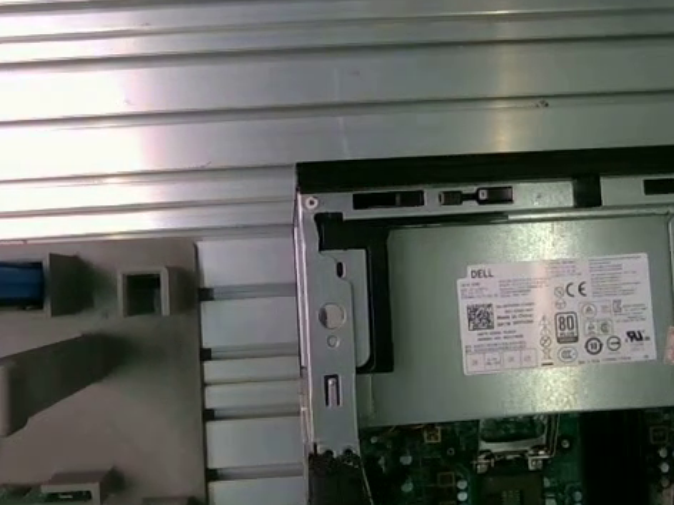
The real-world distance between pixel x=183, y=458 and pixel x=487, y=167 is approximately 11 inches.
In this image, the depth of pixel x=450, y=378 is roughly 9 inches.
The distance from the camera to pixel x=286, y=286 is 15 inches.
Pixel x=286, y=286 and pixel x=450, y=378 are 7 inches apart.
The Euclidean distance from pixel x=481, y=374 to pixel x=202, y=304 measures 8 inches.
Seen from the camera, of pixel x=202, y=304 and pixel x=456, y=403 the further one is pixel x=202, y=304.
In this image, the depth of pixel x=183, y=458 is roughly 14 inches.
